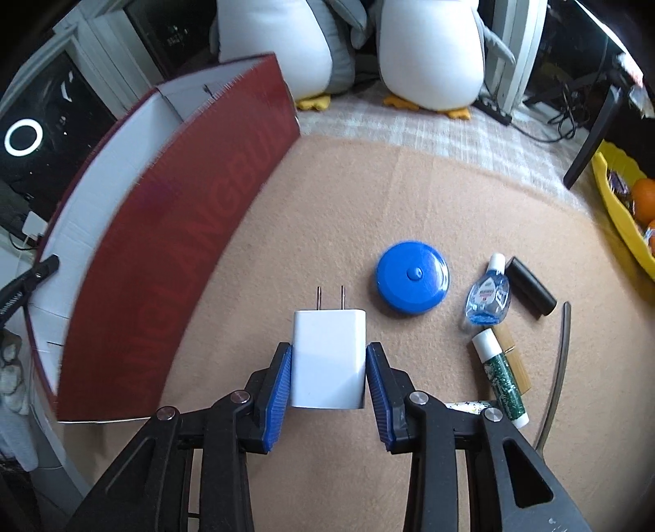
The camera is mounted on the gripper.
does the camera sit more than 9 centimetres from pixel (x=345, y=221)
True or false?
True

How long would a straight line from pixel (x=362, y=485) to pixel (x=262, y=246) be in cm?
Approximately 19.3 centimetres

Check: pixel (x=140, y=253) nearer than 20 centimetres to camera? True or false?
True

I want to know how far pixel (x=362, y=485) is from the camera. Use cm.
Approximately 12.8 centimetres

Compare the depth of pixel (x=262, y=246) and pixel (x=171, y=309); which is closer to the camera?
Pixel (x=171, y=309)

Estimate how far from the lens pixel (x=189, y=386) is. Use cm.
Approximately 16.6 centimetres

